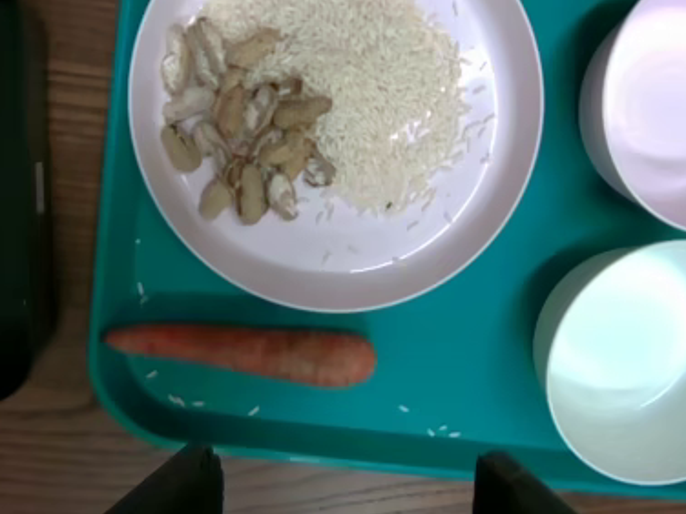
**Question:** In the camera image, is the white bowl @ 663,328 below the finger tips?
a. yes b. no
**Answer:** b

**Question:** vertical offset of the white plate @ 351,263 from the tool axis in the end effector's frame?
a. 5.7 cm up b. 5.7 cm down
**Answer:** b

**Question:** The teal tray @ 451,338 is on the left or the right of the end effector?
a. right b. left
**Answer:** a

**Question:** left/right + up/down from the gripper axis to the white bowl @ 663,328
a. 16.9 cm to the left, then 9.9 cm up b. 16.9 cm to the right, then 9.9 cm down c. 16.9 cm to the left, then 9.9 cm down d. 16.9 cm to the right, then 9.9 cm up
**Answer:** b

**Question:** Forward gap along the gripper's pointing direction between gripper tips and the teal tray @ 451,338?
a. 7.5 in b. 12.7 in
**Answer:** a

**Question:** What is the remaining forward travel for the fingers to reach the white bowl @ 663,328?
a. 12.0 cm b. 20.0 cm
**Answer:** b

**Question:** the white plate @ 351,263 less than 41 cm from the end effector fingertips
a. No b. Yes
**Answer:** b

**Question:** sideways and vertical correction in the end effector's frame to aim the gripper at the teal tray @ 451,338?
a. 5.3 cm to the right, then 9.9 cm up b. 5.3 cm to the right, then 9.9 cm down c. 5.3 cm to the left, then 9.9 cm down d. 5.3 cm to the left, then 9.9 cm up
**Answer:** b

